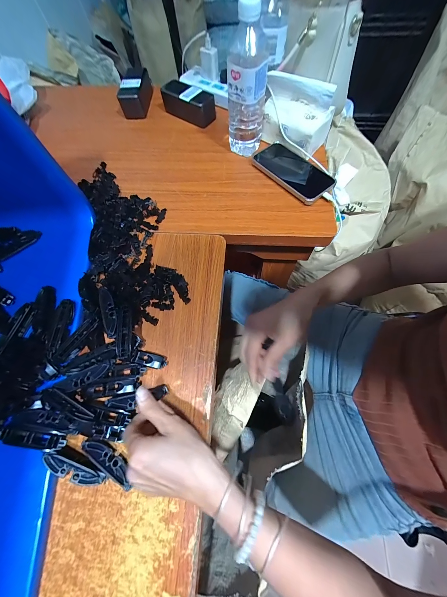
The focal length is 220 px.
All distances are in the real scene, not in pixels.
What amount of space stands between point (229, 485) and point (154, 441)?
0.273 ft

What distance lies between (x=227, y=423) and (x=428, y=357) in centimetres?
29.4

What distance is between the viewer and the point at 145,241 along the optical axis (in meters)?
0.402

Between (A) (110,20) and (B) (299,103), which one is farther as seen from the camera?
(A) (110,20)

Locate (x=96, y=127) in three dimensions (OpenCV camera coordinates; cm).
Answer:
(-32.1, -43.6, 55.6)

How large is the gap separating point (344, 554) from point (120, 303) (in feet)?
1.270

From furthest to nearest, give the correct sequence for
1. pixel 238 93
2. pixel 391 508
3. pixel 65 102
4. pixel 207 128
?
pixel 65 102, pixel 207 128, pixel 238 93, pixel 391 508

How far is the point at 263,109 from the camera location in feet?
1.407

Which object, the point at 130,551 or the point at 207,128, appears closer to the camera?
the point at 130,551

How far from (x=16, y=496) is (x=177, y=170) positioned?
62.8 centimetres

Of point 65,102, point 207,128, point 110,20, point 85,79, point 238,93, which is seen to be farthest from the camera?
point 110,20

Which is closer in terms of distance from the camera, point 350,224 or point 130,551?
point 130,551

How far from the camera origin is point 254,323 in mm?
273

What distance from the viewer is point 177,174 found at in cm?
46.9

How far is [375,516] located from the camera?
332 mm

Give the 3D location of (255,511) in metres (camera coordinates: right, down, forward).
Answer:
(0.031, 0.199, 0.215)

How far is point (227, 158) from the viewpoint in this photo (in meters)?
0.477

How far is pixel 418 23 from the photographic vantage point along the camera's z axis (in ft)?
2.298

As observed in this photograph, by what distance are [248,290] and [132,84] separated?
0.558 meters

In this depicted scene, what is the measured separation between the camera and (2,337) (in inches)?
12.65

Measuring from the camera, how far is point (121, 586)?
0.812 ft

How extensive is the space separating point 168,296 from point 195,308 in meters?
0.048

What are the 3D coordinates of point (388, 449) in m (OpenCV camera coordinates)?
(0.215, 0.194, 0.287)
